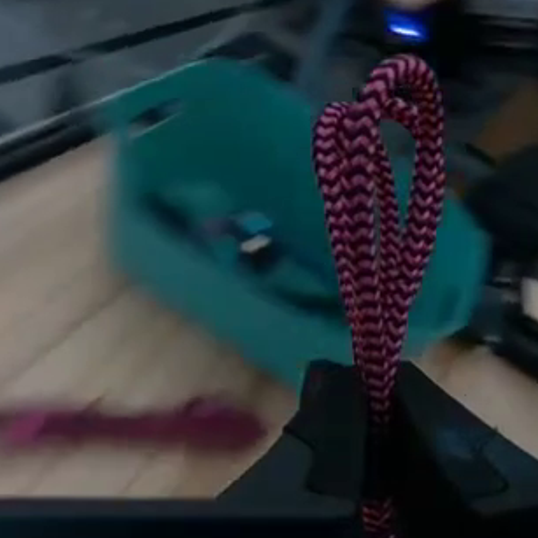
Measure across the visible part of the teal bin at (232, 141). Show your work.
Real size ≈ 22.5 cm
Edges: (192, 64), (238, 349)
Size in pixels = √((238 - 192)² + (349 - 64)²) = 289 px
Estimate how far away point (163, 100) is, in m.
0.423
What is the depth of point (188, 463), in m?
0.351
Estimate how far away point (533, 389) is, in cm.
56.3
